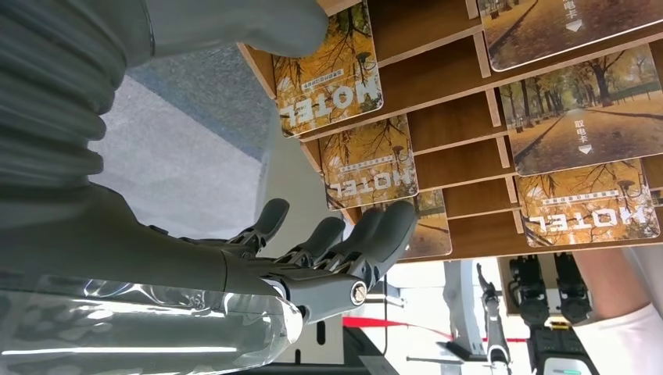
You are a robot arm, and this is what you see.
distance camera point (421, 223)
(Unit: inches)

Close to 6.1 inches.

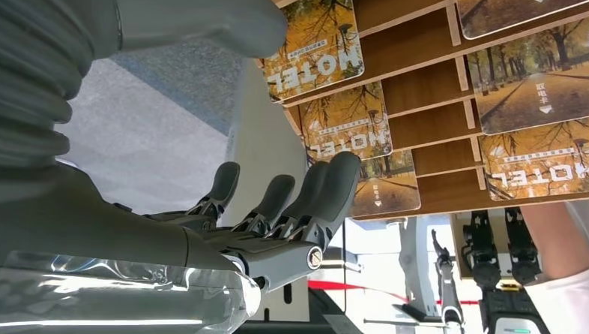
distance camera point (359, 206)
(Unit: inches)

Close to 6.8 inches.

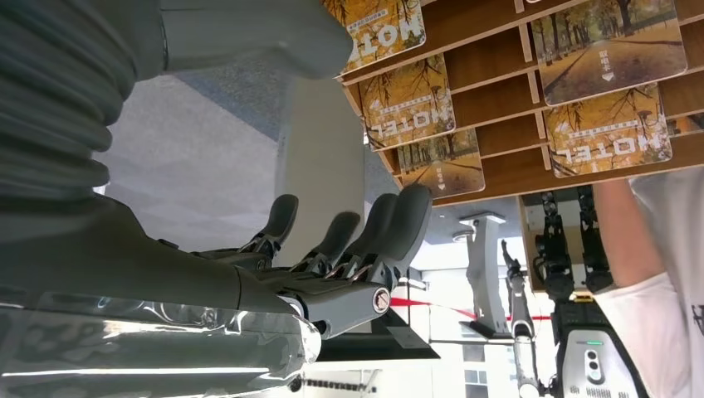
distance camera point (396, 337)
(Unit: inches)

Close to 22.6 inches.

